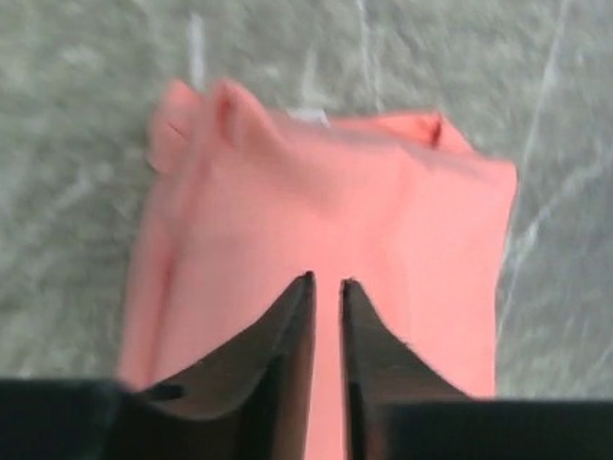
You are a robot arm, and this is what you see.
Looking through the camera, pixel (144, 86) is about 247 millimeters away.
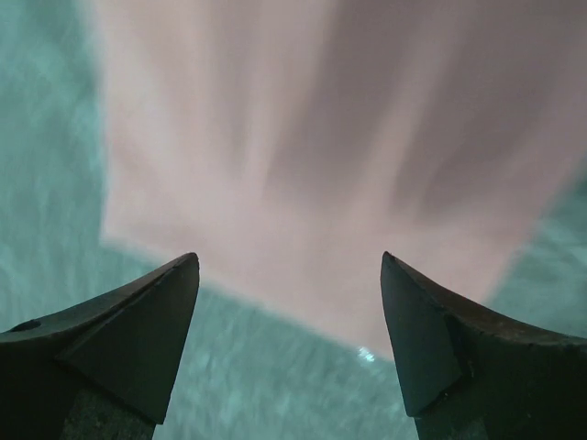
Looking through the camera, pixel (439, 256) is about 196 millimeters away.
